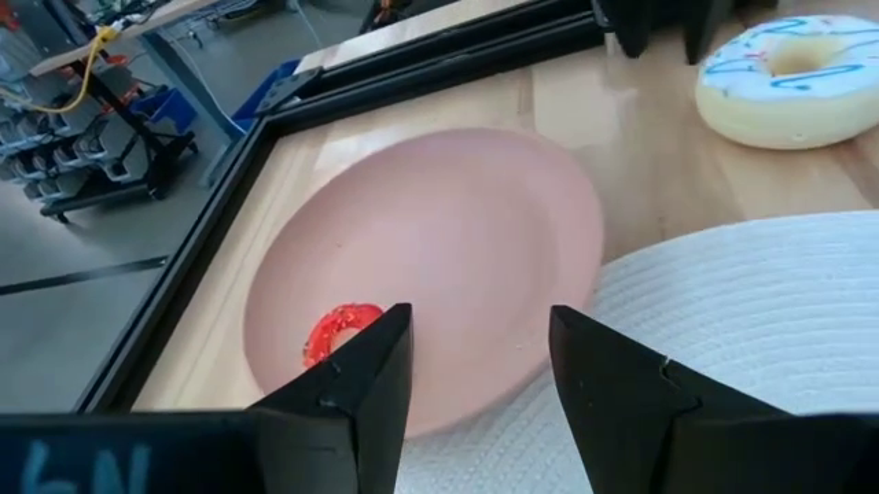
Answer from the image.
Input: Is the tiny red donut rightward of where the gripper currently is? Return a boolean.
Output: false
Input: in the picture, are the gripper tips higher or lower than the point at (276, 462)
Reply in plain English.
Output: The gripper tips are higher in the picture.
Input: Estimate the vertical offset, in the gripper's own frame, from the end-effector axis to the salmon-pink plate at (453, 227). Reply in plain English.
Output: In gripper coordinates, the vertical correction needed to align with the salmon-pink plate at (453, 227) is 0.8 inches down.
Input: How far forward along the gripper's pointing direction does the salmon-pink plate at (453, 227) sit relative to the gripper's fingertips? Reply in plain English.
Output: The approach-axis offset between the TCP and the salmon-pink plate is 6.0 inches.
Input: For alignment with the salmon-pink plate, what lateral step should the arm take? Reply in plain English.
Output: The lateral offset of the salmon-pink plate from the gripper fingertips is 0.2 inches to the left.
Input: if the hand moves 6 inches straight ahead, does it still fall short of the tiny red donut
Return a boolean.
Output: false
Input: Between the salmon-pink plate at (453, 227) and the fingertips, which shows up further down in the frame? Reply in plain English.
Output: The fingertips are further down in the frame.
